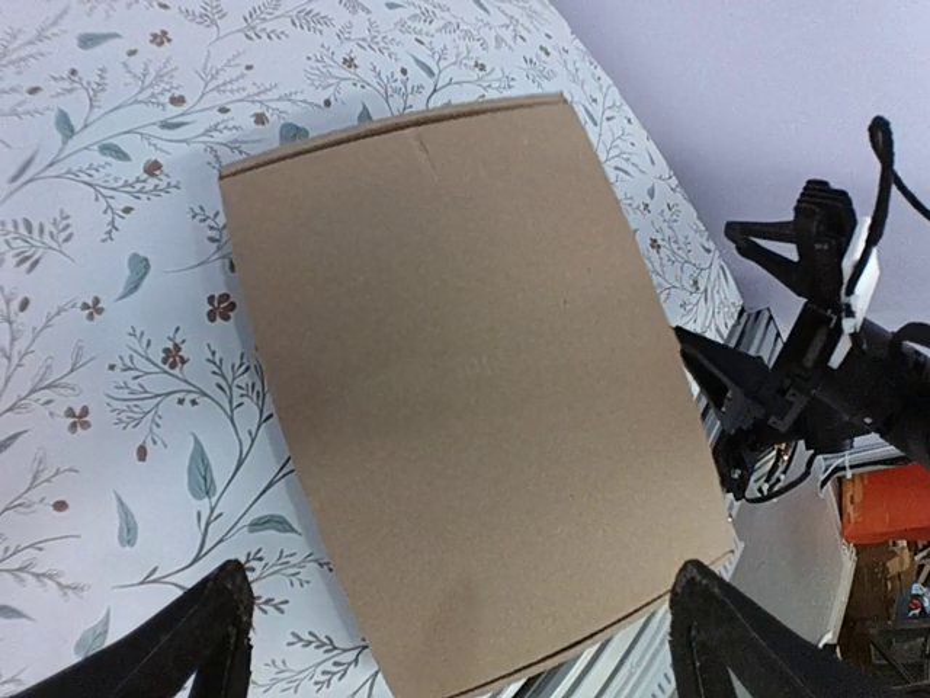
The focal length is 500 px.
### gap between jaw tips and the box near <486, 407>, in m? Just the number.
0.115

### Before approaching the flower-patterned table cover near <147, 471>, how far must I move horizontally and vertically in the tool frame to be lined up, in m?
0.148 left / 0.051 down

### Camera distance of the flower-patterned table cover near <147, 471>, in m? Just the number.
0.196

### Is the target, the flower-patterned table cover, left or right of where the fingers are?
left

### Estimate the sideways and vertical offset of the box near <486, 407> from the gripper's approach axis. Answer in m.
0.010 right / 0.024 down

